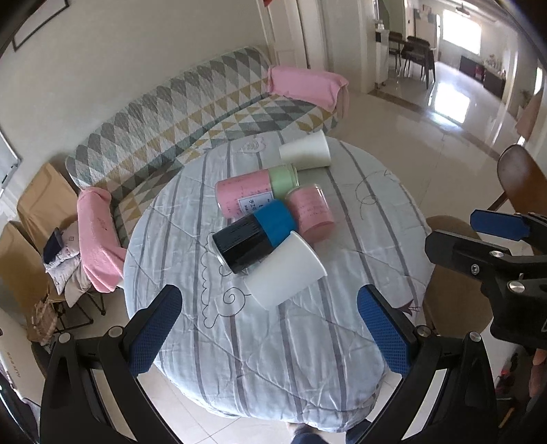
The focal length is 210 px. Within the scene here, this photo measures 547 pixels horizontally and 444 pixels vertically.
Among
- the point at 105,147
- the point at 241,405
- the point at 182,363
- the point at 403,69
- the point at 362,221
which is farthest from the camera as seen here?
the point at 403,69

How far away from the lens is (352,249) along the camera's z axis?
0.965 feet

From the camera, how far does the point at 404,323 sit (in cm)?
7.0

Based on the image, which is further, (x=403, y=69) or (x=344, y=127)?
(x=403, y=69)

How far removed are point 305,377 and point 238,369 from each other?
0.282 ft

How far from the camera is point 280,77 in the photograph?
1291 mm

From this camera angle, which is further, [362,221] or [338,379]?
[362,221]

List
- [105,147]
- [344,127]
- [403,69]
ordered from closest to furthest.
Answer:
[105,147] → [344,127] → [403,69]

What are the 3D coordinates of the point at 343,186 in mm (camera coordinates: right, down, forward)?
(126, -64, 363)

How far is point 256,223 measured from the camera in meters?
0.28

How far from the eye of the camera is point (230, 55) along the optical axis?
1.17 metres

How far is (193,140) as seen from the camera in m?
1.22

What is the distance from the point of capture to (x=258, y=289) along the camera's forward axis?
23.7cm

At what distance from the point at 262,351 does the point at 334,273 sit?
14.3 centimetres

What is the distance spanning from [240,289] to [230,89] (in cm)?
140.0

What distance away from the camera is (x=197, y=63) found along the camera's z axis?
44.46 inches

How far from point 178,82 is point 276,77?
2.325 ft

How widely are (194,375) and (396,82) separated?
365.0cm

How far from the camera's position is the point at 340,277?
0.897 feet

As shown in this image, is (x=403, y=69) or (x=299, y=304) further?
(x=403, y=69)

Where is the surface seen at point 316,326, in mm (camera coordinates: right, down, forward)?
(56, 132, 243)

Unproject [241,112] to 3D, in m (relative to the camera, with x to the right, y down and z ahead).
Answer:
(-0.217, -0.756, 1.313)

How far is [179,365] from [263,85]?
167.0 centimetres
